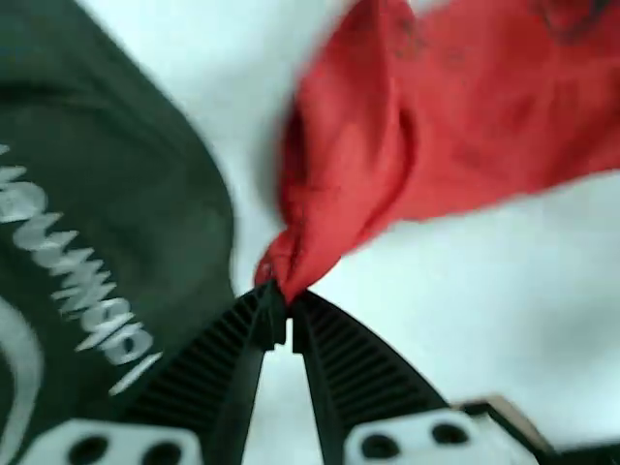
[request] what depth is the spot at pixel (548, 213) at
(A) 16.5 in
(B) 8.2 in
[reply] (B) 8.2 in
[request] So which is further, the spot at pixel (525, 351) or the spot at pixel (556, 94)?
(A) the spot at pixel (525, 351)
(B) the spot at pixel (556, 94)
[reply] (A) the spot at pixel (525, 351)
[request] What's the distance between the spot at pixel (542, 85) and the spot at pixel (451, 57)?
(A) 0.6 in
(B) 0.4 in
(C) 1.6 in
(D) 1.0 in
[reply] (C) 1.6 in
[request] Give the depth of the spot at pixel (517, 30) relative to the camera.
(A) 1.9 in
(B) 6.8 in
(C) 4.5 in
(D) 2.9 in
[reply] (B) 6.8 in
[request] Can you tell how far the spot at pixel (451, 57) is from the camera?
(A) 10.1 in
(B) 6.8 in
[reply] (B) 6.8 in
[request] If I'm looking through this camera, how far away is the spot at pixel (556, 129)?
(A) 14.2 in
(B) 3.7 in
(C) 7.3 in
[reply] (C) 7.3 in
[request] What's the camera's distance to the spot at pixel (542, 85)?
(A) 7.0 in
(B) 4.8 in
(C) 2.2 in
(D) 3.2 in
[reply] (A) 7.0 in
